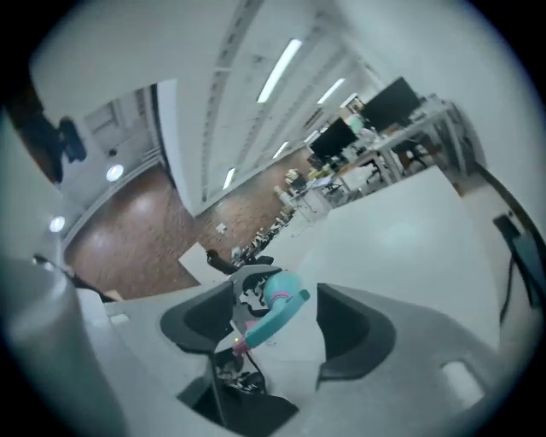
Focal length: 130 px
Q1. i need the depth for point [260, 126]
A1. Roughly 297.1 centimetres

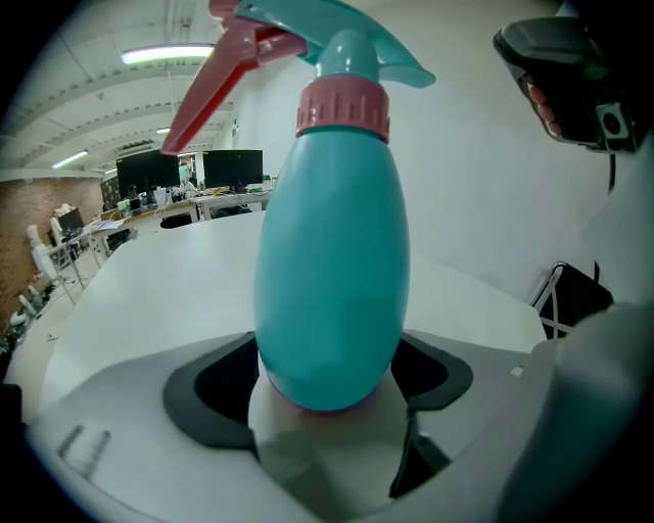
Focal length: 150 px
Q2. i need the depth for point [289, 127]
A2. Roughly 135.4 centimetres

